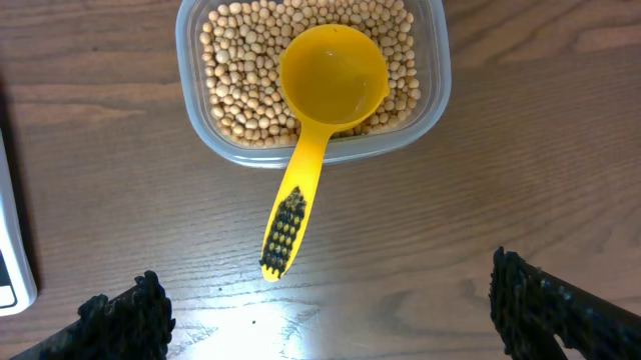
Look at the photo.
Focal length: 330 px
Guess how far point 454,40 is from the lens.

27.2 centimeters

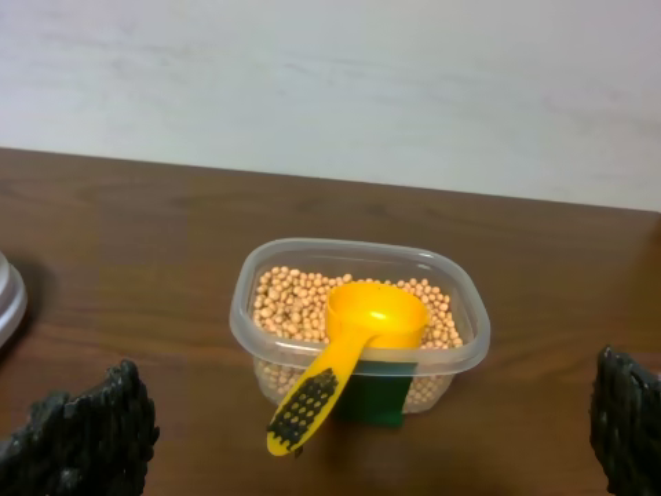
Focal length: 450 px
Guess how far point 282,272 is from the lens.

32.4 centimeters

